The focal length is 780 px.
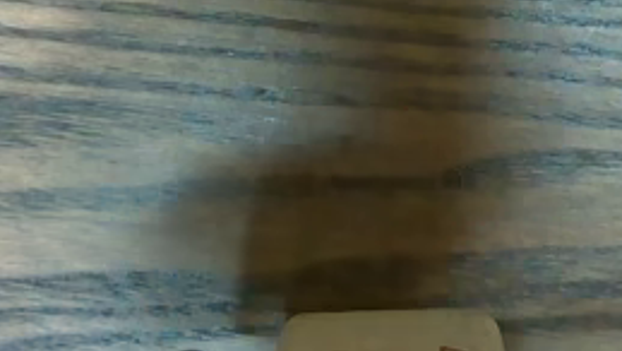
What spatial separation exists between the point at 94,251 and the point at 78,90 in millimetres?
23

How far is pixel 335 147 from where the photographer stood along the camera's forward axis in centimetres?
10.7

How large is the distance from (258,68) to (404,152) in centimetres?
2.3

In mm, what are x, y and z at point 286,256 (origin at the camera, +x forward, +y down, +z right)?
(111, 11, -3)

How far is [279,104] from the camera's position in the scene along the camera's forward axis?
10.6 centimetres

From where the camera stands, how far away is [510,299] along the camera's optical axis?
10.9 centimetres

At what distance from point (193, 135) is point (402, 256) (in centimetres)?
3.3

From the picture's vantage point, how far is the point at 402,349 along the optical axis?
9.0 centimetres

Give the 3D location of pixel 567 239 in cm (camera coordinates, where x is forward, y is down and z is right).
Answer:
(10.6, 0.9, 3.6)

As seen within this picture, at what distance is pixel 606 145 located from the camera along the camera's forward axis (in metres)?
0.102

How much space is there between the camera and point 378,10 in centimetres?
10.2

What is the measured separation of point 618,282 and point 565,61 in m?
0.032

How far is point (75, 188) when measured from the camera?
112 millimetres

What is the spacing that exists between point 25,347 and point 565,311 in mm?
77

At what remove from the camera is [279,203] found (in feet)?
0.359

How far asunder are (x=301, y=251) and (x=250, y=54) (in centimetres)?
2.8

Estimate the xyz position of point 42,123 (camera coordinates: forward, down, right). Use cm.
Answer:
(11.1, -0.7, -3.6)

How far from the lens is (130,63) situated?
108 mm
